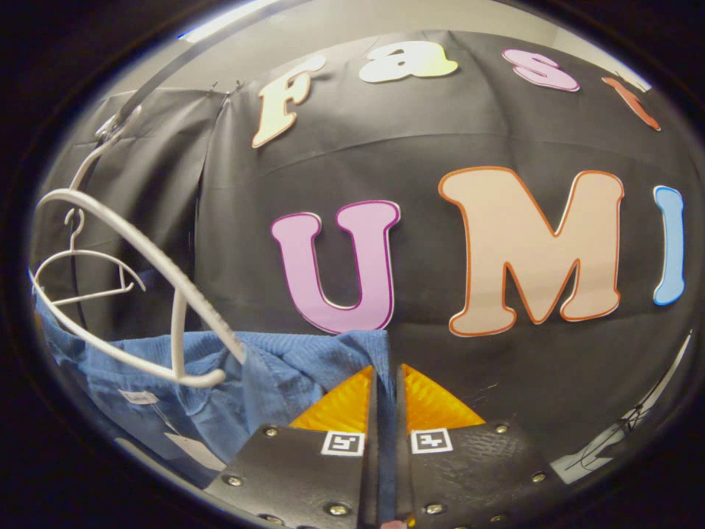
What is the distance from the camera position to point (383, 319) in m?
0.41

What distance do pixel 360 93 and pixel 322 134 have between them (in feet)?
0.50

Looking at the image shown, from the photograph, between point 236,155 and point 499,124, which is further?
point 236,155

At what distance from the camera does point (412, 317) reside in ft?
1.29

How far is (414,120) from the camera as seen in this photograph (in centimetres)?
35.0

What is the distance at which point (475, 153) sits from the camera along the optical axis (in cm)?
30.6

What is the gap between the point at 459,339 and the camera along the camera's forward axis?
0.36m

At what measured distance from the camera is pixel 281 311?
50.9 centimetres

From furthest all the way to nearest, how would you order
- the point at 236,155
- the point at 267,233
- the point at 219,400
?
the point at 236,155, the point at 267,233, the point at 219,400

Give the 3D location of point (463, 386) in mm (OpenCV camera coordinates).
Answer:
(211, 275, 369)

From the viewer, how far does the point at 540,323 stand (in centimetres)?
30.0

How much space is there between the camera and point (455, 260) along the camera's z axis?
34.2 centimetres

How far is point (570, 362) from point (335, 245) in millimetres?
544

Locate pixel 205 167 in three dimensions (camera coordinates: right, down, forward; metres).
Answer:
(-0.496, -0.356, 0.603)

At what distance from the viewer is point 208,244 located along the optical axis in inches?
22.97

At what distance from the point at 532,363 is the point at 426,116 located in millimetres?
567

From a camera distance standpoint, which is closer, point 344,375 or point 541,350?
point 344,375

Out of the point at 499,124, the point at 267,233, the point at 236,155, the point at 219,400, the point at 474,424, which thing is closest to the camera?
the point at 474,424

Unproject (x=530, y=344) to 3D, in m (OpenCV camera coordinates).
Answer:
(0.314, 0.163, 0.312)

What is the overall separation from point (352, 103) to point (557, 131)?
43.2 cm

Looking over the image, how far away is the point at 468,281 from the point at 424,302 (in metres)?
0.09

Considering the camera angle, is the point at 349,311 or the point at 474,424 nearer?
the point at 474,424

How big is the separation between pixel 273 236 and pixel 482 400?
0.60 m
